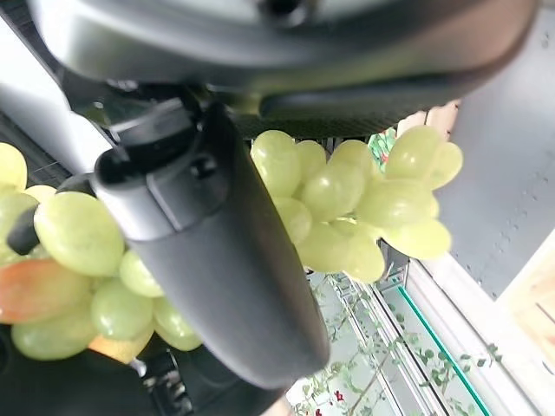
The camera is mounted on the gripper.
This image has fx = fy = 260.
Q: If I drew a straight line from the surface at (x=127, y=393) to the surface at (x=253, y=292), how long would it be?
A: Approx. 7.9 cm.
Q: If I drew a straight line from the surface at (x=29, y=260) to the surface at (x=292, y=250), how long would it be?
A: Approx. 8.6 cm.
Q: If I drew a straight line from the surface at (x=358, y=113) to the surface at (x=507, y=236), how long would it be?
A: Approx. 71.2 cm.
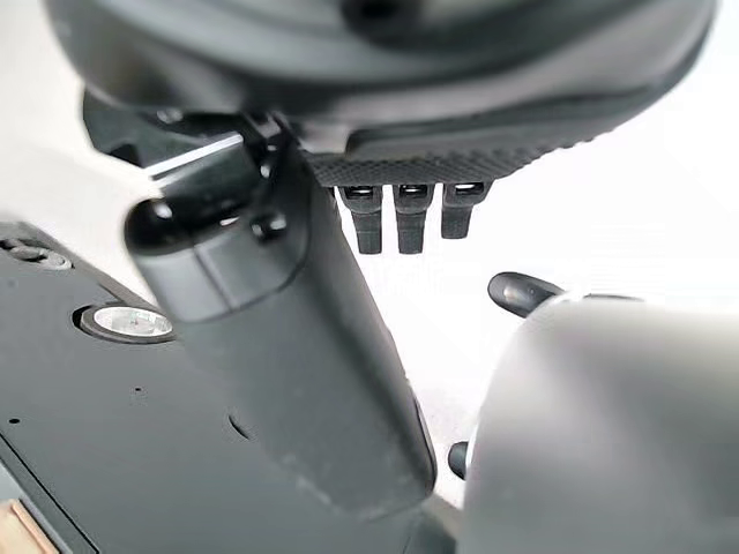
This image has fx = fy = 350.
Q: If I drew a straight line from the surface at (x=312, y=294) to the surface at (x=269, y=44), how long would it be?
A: Approx. 3.7 cm.
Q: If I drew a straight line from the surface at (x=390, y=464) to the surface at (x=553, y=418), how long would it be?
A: Approx. 6.3 cm.
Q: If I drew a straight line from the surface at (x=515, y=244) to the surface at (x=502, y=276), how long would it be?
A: Approx. 5.5 cm.
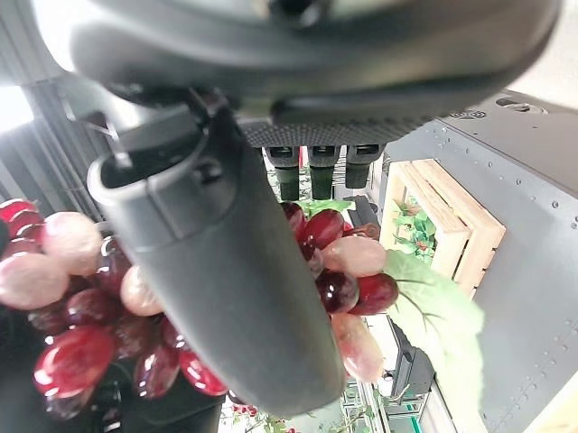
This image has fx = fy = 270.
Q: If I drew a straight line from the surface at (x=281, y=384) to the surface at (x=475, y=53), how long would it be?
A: Approx. 8.9 cm.
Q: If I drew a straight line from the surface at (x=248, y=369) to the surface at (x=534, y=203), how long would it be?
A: Approx. 64.4 cm.
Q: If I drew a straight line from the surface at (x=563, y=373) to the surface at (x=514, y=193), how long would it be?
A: Approx. 34.3 cm.
